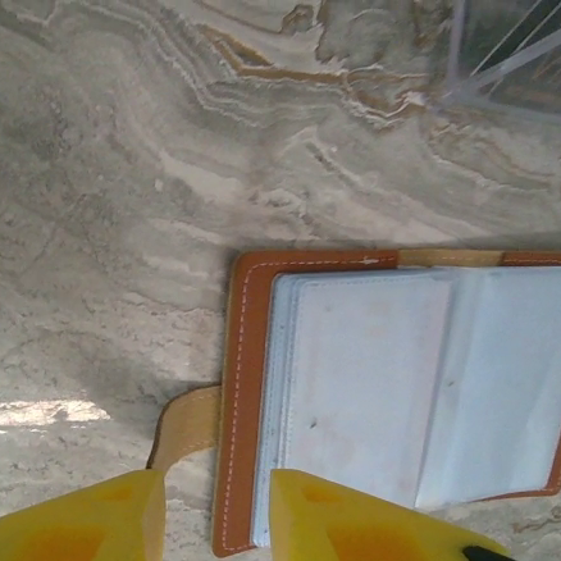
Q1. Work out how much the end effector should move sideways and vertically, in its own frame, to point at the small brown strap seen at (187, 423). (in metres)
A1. left: 0.009m, down: 0.024m

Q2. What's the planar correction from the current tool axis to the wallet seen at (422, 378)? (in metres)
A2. right: 0.069m, down: 0.023m

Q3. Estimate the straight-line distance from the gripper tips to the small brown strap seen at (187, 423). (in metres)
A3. 0.057m

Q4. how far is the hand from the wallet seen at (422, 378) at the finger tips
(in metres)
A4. 0.104m

